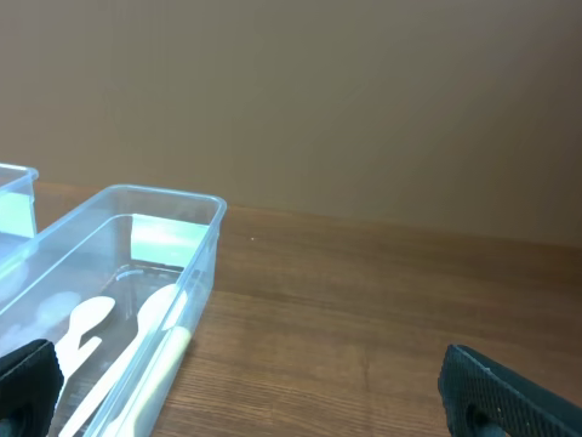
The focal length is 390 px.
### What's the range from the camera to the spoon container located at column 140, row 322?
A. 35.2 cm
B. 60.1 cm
A.

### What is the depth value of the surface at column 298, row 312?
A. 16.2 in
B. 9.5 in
A.

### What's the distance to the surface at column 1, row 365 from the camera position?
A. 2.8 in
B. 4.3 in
A.

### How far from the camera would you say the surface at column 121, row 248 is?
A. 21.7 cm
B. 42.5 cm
B.

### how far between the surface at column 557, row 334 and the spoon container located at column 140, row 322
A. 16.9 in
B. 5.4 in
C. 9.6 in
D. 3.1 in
A.

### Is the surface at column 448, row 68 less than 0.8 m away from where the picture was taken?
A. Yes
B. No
A.

